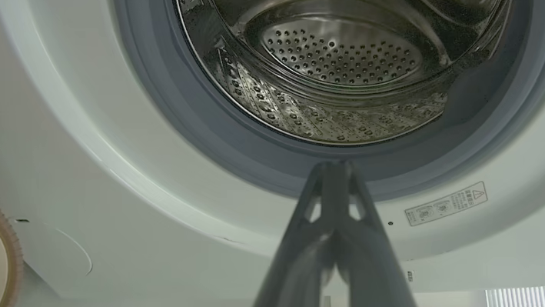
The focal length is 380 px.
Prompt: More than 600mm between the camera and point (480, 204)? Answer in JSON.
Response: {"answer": false}

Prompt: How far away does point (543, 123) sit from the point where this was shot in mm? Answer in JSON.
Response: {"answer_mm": 275}

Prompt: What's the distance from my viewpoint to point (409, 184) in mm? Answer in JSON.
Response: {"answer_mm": 344}

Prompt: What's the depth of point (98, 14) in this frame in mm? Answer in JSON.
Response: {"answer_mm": 326}

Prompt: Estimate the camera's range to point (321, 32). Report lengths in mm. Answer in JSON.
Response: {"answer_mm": 726}

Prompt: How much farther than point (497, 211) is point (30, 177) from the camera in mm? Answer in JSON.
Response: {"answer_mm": 97}

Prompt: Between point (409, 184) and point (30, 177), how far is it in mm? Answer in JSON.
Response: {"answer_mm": 385}

